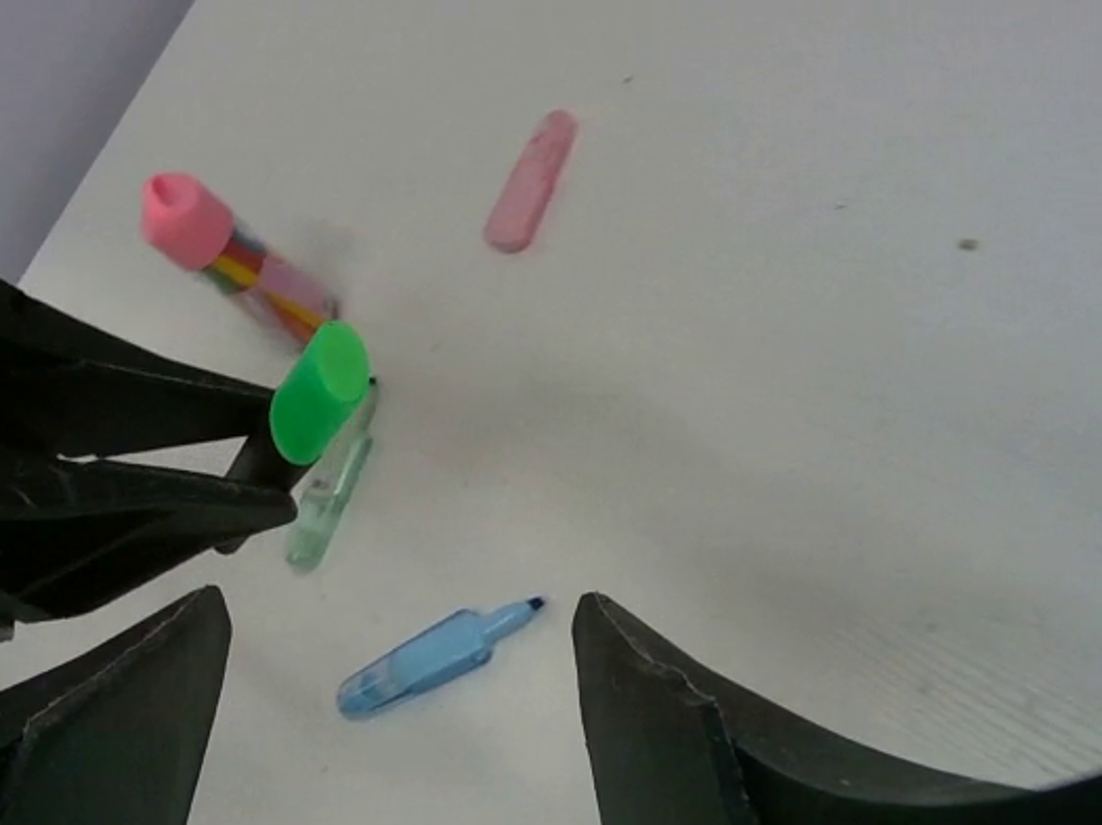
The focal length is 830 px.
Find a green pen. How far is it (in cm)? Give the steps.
Location: (330, 488)
Endpoints: (294, 567), (377, 383)
Apparent size = √((377 - 294)² + (567 - 383)²) = 202 px
Real size ≈ 11.4 cm
Distance = focal length · real size / apparent size = 830 · 11.4 / 202 = 46.8 cm
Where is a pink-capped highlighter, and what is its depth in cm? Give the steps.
Location: (511, 225)
Endpoints: (499, 250), (568, 113)
Apparent size = √((568 - 499)² + (250 - 113)²) = 153 px
Real size ≈ 8.7 cm
Distance = focal length · real size / apparent size = 830 · 8.7 / 153 = 47.2 cm
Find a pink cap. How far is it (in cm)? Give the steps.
Location: (185, 219)
Endpoints: (158, 247), (207, 189)
Apparent size = √((207 - 158)² + (247 - 189)²) = 76 px
Real size ≈ 3.9 cm
Distance = focal length · real size / apparent size = 830 · 3.9 / 76 = 42.6 cm
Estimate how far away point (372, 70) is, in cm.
57.3
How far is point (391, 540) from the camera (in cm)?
43.4
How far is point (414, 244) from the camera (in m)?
0.495
